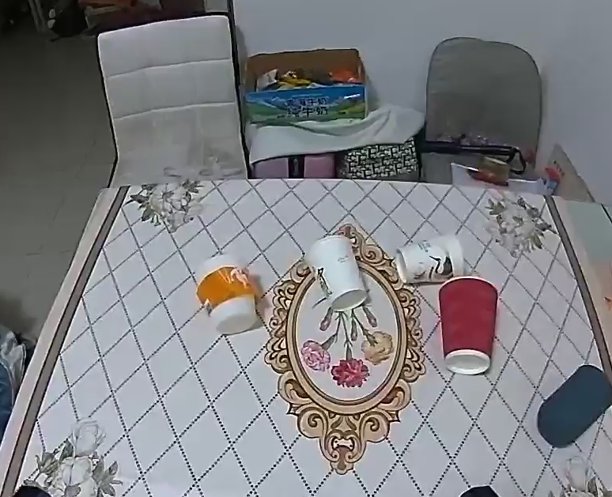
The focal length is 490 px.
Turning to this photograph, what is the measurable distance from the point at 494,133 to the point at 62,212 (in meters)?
1.814

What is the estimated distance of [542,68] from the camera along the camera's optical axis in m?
1.469

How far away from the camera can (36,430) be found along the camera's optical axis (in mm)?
542

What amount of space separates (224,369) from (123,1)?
4.039m

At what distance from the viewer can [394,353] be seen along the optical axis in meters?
0.648

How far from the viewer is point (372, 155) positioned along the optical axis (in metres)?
1.421

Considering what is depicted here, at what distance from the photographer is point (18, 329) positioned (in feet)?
5.074

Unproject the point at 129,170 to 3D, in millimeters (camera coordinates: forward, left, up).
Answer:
(1473, 556, 268)

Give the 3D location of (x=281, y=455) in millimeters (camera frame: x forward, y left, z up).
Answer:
(539, 27, -246)

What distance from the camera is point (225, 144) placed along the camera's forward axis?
1527mm

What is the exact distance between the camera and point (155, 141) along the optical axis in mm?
1493

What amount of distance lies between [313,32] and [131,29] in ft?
1.850

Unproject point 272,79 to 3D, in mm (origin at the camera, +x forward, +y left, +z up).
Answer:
(1465, 94, 539)

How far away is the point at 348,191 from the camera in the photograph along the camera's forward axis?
2.936 feet

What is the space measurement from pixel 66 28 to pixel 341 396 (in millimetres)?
4378

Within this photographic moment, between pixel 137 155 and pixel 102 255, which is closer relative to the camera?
pixel 102 255

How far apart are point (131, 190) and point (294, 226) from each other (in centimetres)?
33.3

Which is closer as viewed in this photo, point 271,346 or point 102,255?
point 271,346

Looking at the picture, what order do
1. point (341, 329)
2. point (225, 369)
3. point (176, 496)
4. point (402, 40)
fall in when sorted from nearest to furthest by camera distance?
point (176, 496), point (225, 369), point (341, 329), point (402, 40)

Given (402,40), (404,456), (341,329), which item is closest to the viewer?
(404,456)

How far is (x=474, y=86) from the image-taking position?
148.6 cm

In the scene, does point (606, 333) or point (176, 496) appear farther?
point (606, 333)

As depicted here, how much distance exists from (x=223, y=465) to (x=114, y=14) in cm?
418.4
